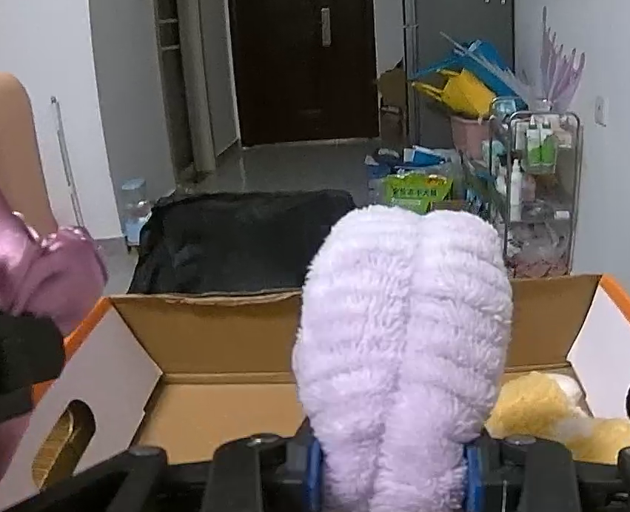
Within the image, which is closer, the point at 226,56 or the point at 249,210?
the point at 249,210

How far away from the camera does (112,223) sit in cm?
269.9

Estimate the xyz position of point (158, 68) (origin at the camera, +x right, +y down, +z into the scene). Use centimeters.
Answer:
(-98.2, -114.7, 316.8)

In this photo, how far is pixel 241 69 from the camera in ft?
14.725

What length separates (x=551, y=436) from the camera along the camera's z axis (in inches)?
8.49

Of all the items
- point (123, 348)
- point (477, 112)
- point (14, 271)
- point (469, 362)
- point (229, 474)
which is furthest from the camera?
point (477, 112)

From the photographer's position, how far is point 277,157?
171.05 inches

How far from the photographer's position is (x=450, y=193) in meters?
2.492

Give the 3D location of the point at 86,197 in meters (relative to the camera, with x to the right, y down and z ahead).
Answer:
(-1.178, -0.303, 2.649)

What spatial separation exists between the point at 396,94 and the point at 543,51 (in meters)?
2.051

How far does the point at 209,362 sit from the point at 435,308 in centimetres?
27.5

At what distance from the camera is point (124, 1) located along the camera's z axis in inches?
103.06

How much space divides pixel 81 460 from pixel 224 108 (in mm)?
4425

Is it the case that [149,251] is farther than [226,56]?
No

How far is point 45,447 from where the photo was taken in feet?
0.832

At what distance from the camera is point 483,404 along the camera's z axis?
10.9 cm

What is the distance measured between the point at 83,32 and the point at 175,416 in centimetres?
249.5

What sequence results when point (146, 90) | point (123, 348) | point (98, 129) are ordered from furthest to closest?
point (146, 90) > point (98, 129) > point (123, 348)

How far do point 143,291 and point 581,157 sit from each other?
56.40 inches

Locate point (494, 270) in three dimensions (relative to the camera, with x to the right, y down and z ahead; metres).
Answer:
(0.042, 0.003, 0.125)

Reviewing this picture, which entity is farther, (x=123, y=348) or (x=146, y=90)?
(x=146, y=90)

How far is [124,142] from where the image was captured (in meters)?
2.734

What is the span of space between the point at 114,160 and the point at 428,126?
63.45 inches
